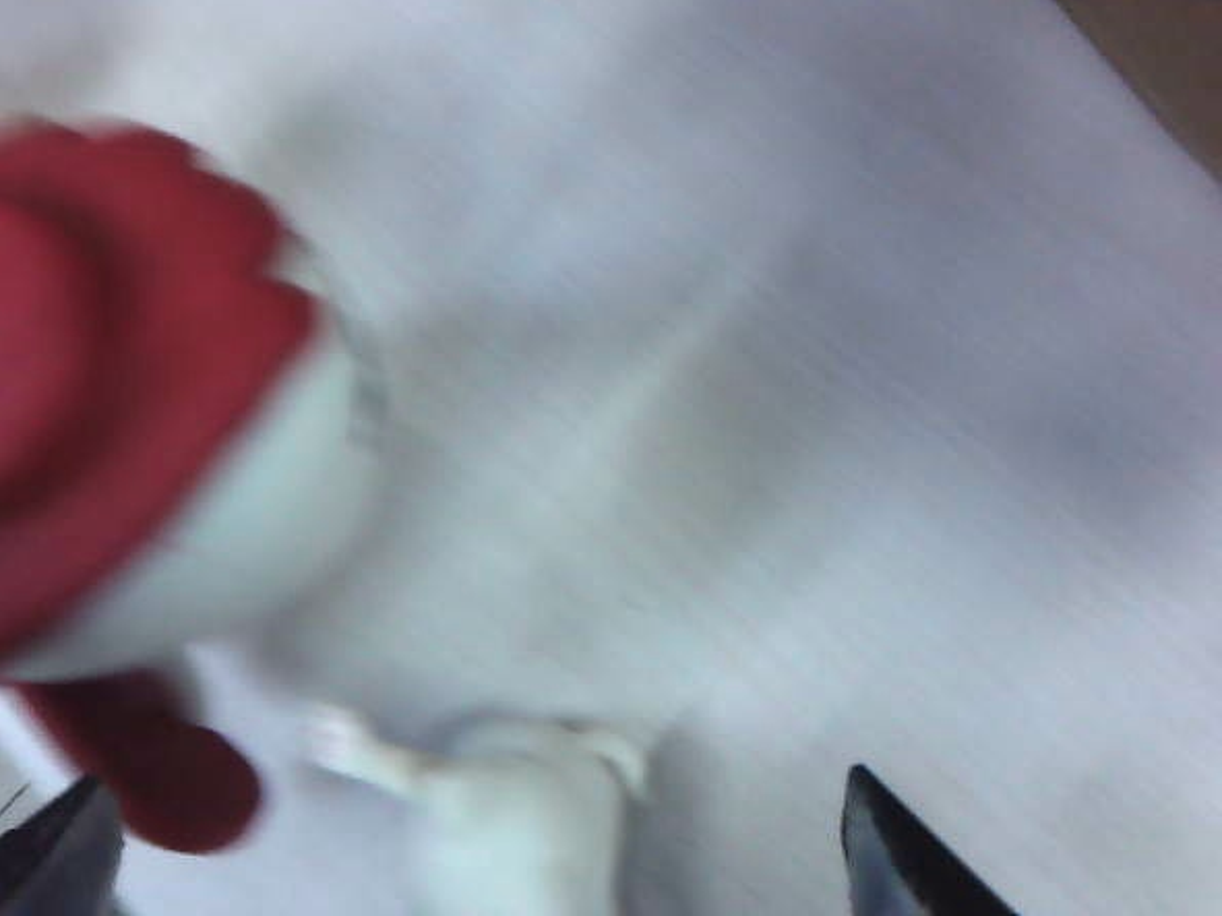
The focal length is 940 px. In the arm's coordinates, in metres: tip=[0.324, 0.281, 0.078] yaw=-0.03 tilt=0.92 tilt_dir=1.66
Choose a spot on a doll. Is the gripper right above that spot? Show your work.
Doll: pixel (517, 813)
Spot straight below the gripper: (562, 779)
Gap right in the image ≈ -0.007 m
Gap up in the image ≈ -0.004 m
Image right, in the arm's axes = (cos(yaw), sin(yaw)) = (cos(-0.03), sin(-0.03)) = (1.000, -0.030)
Image up, in the arm's axes = (-sin(yaw), cos(yaw)) = (0.030, 1.000)
Move = gap right × image right + gap up × image up = -0.007 × (1.000, -0.030) + (-0.004) × (0.030, 1.000) = (-0.007, -0.004) m
New position = tip + move = (0.324, 0.281) + (-0.007, -0.004) = (0.317, 0.277) m
Distance to move = √((-0.007)² + (-0.004)²) = 0.008 m
Lined up (within 0.02 m)? 0.008 < 0.02, so yes
